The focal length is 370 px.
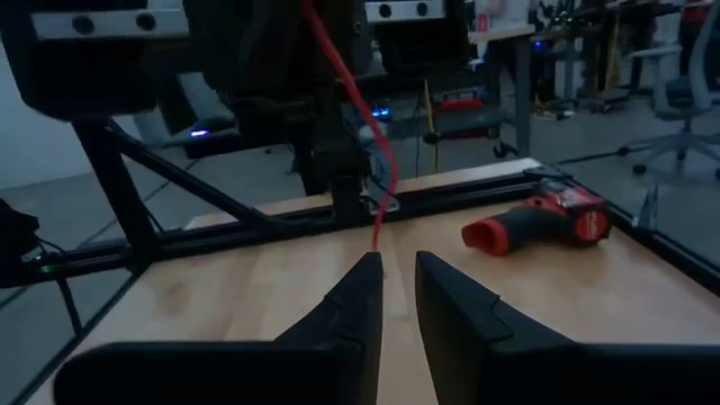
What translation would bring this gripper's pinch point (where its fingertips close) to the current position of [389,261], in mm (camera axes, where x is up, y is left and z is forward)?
(-61, -26, 397)

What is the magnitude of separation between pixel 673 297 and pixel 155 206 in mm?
3681

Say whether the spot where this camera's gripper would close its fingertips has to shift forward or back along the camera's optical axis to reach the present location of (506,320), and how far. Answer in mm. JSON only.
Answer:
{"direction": "back", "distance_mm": 46}

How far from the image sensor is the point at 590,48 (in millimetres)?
3595

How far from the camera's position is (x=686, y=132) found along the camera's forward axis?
232.6 cm

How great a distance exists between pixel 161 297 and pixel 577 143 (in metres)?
3.263

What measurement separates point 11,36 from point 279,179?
3348mm

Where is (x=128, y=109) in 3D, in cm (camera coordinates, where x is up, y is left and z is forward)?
(3.6, 9.0, 13.8)

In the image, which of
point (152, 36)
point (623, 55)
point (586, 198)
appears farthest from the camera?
point (623, 55)

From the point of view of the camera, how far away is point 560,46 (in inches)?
150.72

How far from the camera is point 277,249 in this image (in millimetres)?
595

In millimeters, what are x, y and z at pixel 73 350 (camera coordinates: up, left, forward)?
(-182, 360, 449)

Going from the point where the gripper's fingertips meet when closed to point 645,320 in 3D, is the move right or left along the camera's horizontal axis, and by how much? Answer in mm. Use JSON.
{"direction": "right", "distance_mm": 257}

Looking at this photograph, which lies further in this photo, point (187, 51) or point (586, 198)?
point (586, 198)

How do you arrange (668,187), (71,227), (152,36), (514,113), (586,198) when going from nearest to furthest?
(152,36) → (586,198) → (668,187) → (514,113) → (71,227)

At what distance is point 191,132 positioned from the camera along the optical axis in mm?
974

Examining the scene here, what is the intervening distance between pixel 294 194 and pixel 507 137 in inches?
73.62

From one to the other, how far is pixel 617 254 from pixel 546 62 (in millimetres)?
4221

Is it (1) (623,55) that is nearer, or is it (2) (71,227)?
(2) (71,227)

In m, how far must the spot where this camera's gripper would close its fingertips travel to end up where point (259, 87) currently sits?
0.089

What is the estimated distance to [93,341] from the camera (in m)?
0.455

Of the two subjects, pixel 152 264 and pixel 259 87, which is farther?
pixel 152 264

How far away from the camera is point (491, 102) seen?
3.068 meters

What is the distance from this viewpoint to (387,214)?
610 millimetres

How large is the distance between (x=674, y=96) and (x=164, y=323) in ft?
8.962

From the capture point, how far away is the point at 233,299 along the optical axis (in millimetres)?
488

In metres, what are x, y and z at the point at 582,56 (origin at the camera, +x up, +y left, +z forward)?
(1.514, -2.247, 3.716)
